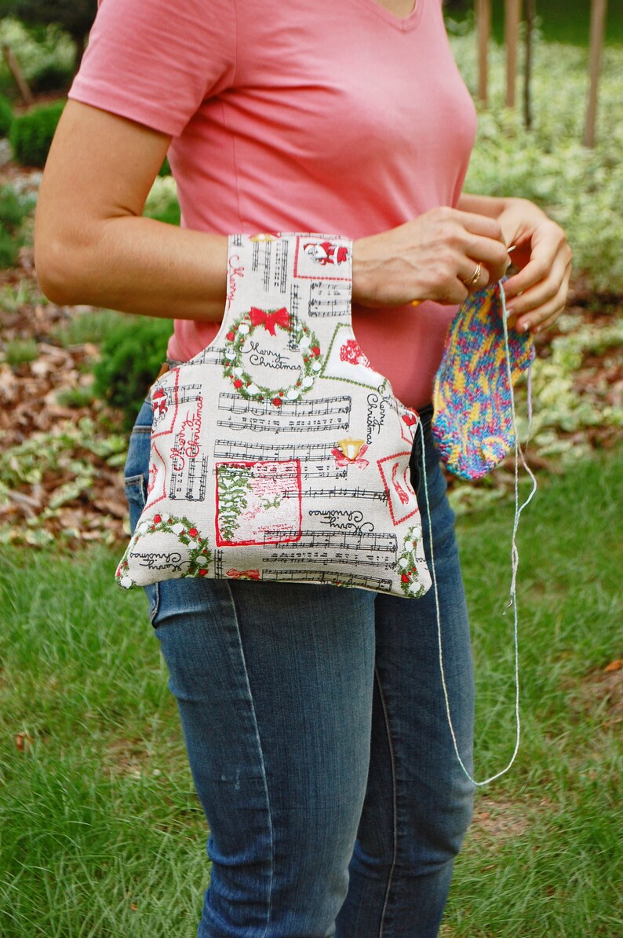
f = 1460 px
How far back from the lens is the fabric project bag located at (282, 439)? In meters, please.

1.19 meters

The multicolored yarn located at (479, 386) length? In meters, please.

0.18 meters

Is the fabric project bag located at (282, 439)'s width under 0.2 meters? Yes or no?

No

